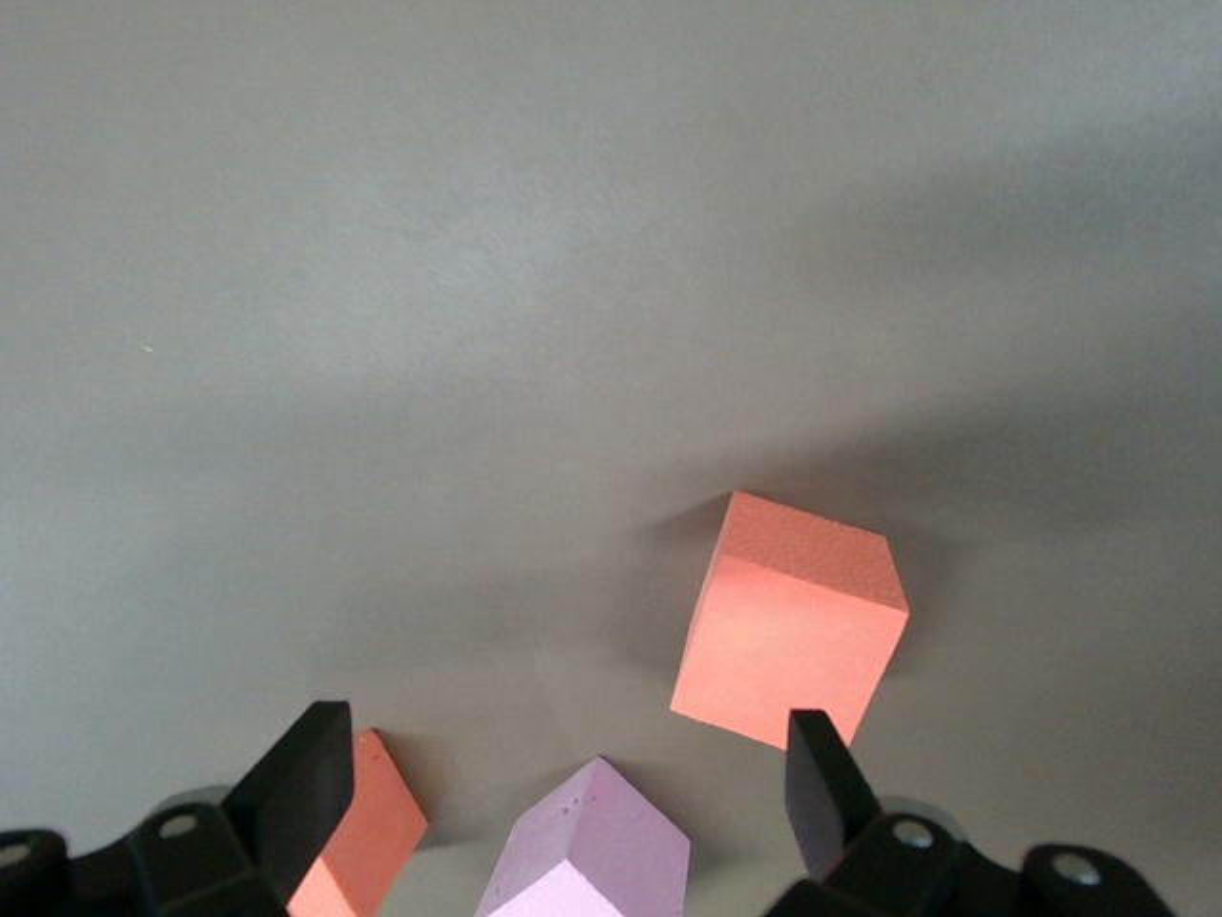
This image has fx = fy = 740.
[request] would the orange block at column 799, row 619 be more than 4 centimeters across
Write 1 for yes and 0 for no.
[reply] 1
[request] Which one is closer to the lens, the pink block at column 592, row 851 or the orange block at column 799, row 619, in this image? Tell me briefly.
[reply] It's the orange block.
